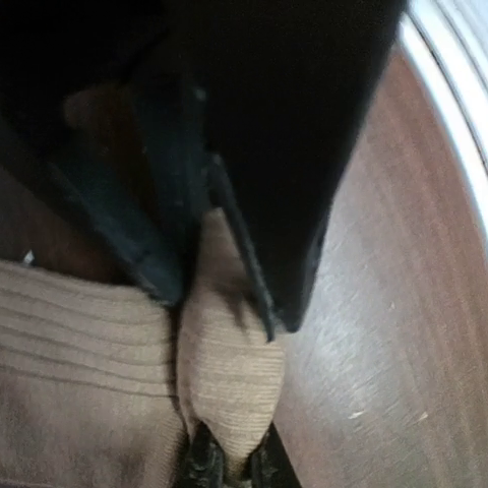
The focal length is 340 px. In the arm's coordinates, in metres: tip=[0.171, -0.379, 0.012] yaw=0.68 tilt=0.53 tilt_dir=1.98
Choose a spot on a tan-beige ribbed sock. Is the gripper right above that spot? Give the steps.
Tan-beige ribbed sock: at (23, 376)
Spot straight below the gripper: (238, 431)
Offset right in the picture ≈ -0.068 m
Offset up in the picture ≈ 0.013 m
Picture right, in the arm's axes = (cos(yaw), sin(yaw)) = (cos(0.68), sin(0.68)) = (0.778, 0.629)
Picture up, in the arm's axes = (-sin(yaw), cos(yaw)) = (-0.629, 0.778)
Move = offset right × picture right + offset up × picture up = -0.068 × (0.778, 0.629) + 0.013 × (-0.629, 0.778) = (-0.061, -0.033) m
Goal = tip + move = (0.171, -0.379) + (-0.061, -0.033) = (0.110, -0.412) m
Length of the move = √((-0.061)² + (-0.033)²) = 0.069 m
Lined up (within 0.02 m)? 0.069 ≥ 0.02, so no
